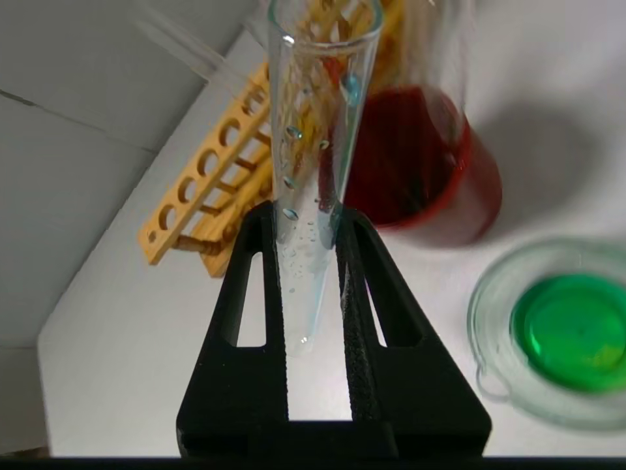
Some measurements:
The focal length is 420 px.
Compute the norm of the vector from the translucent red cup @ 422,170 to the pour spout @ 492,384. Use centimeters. 13.3
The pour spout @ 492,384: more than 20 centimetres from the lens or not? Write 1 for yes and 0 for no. 1
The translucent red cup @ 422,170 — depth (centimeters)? 26.8
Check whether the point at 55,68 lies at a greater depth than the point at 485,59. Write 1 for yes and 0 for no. 1
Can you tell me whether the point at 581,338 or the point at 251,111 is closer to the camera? point at 581,338
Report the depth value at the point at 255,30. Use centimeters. 45.7
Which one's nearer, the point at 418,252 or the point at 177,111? point at 418,252
